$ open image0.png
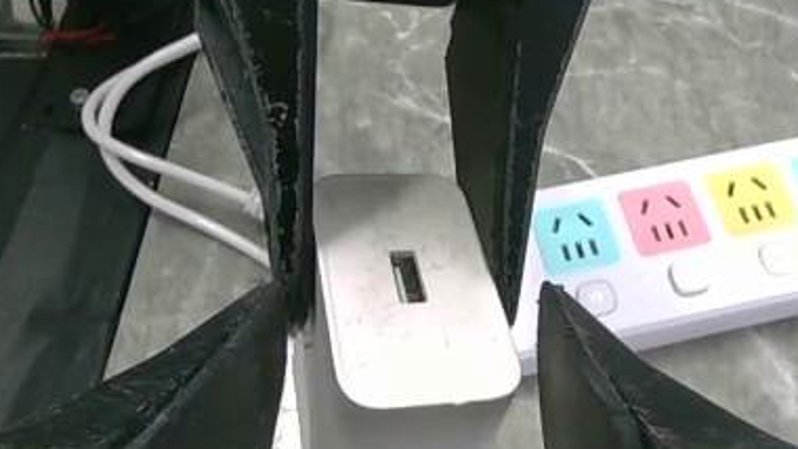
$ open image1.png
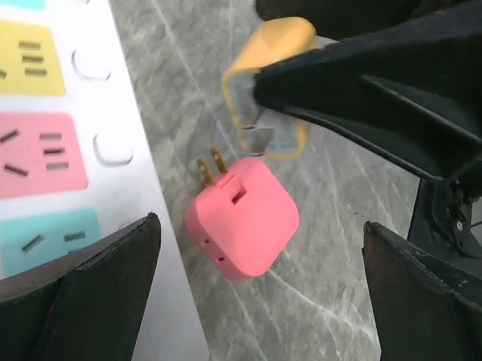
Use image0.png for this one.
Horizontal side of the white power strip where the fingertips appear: left
